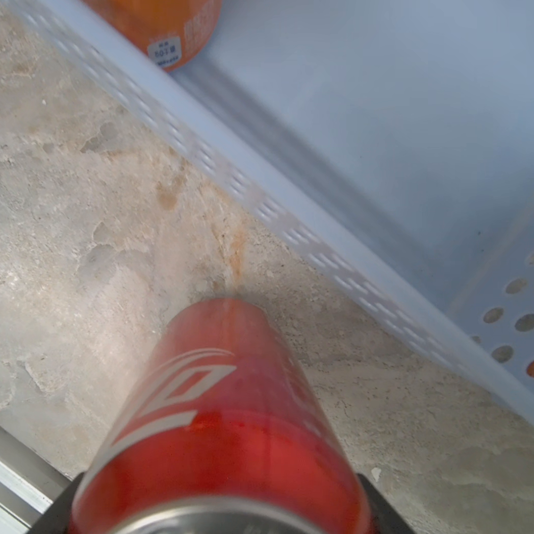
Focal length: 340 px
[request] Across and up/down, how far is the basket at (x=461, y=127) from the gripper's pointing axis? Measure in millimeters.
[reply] 114 mm to the right, 80 mm up
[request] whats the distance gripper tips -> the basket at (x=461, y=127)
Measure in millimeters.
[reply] 182 mm
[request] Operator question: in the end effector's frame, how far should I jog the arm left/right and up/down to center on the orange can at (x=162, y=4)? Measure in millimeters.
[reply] 20 mm to the left, 118 mm up
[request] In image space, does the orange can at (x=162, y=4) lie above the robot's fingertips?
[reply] yes
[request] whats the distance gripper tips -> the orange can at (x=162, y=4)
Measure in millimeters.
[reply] 146 mm
